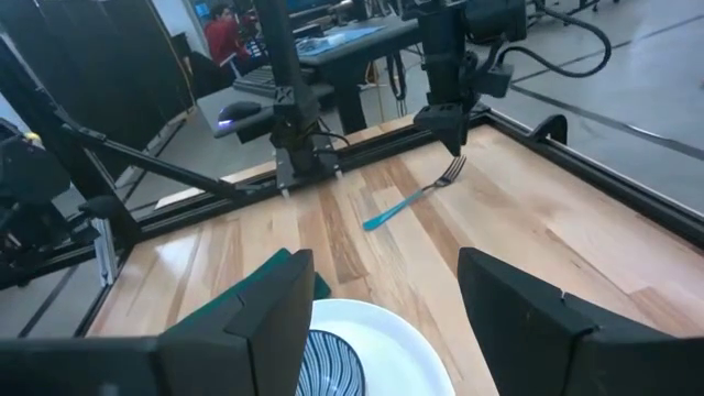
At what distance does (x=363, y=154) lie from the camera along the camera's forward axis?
70.9cm

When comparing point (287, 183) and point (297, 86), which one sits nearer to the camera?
point (297, 86)

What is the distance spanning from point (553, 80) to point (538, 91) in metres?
0.234

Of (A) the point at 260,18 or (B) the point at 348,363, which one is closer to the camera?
(B) the point at 348,363

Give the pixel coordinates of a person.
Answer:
[226, 32]

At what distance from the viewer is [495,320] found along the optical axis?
0.083m

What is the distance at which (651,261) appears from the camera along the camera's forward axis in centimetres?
35.7

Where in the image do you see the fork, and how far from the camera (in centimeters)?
(413, 198), 56.5 centimeters

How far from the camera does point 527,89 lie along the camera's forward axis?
2.988 meters

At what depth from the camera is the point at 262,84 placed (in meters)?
1.177

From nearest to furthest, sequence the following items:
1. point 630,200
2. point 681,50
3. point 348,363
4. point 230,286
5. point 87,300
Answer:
point 348,363 < point 630,200 < point 230,286 < point 87,300 < point 681,50

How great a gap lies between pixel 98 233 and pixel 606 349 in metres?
0.740

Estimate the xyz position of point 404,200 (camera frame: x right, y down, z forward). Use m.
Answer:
(0.084, 0.001, 0.566)

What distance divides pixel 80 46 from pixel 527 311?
4.631m

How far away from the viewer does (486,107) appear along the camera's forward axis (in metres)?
0.723

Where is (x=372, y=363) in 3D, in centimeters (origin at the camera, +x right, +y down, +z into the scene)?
(2.0, 15.8, 34.2)

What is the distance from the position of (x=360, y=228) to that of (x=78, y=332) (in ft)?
1.422

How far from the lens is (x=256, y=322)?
62mm

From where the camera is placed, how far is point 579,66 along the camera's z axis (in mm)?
3041
